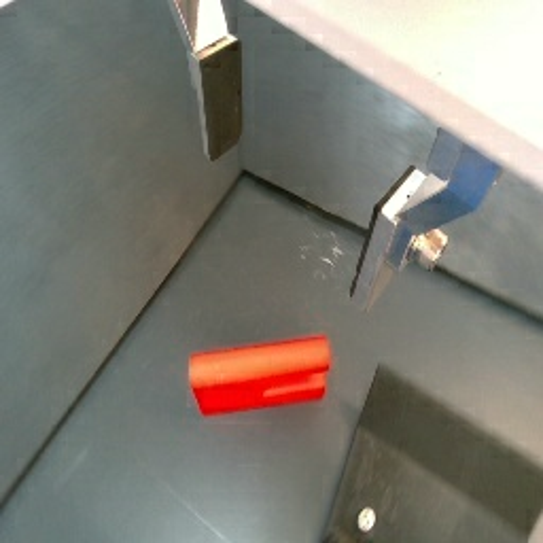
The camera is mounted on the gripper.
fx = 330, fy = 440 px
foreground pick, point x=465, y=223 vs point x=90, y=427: point x=90, y=427
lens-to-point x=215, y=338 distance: 30.5 cm
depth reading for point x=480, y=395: 27.3 cm
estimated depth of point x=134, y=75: 32.0 cm
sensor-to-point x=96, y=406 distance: 27.8 cm
